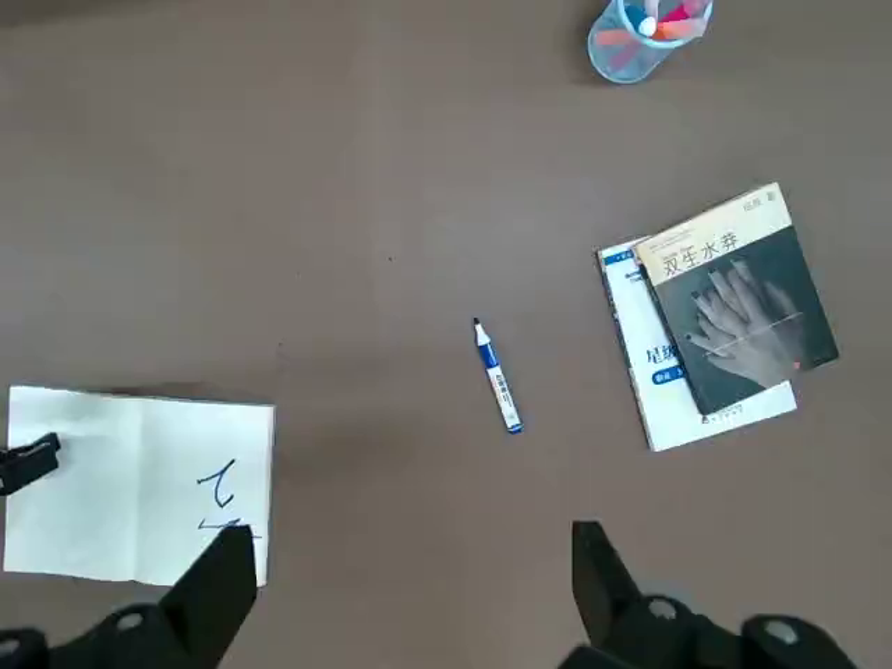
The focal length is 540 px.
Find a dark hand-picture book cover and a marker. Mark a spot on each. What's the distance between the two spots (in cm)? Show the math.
Dark hand-picture book cover: at (747, 326), depth ≈ 59.2 cm
Marker: at (484, 344), depth ≈ 60.3 cm
Offset across the image ≈ 29.1 cm
Depth offset = 60.3 - 59.2 = 1.1 cm
Straight-line distance = √(offset across the image² + depth offset²) = √(29.1² + 1.1²) = 29.1 cm
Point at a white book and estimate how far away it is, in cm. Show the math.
Pixel: (156, 474)
Edges: (130, 579), (145, 398)
Apparent span = √((145 - 130)² + (579 - 398)²) = 182 px
Physical span ≈ 20.7 cm
Depth = focal length × physical span / apparent span = 540 × 20.7 / 182 = 61.4 cm
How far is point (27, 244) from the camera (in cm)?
58.7
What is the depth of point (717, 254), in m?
0.582
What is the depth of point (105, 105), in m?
0.579
